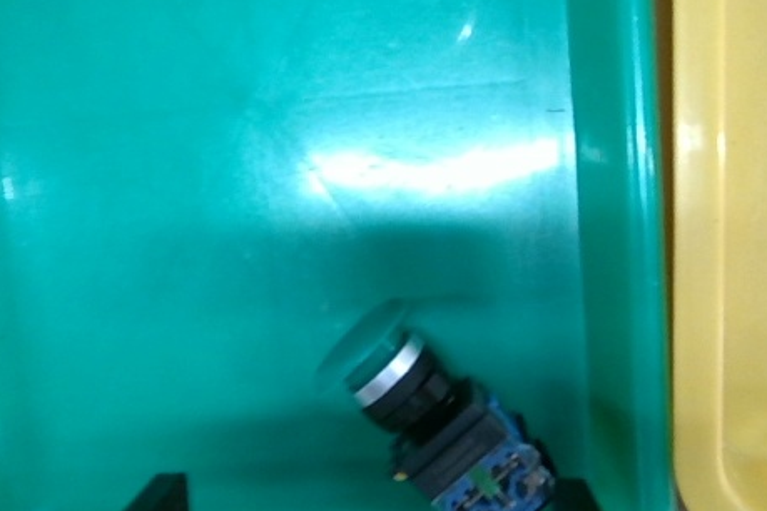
(1) Please report the distance between the lens and the green button. Measure in cm. (Use 'missing' if it's out of view.)
Solution: 19.6 cm
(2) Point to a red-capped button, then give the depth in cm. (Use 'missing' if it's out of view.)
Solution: missing
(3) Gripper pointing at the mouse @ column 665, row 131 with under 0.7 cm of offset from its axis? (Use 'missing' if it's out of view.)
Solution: missing
